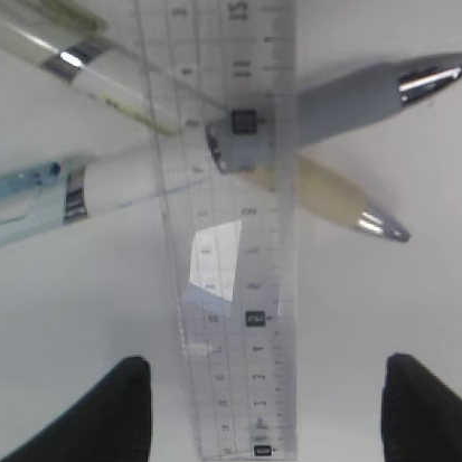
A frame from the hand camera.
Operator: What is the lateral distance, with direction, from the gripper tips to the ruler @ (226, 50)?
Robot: left by 0.8 centimetres
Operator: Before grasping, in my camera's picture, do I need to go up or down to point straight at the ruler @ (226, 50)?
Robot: up
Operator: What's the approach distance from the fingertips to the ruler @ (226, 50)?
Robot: 1.0 centimetres
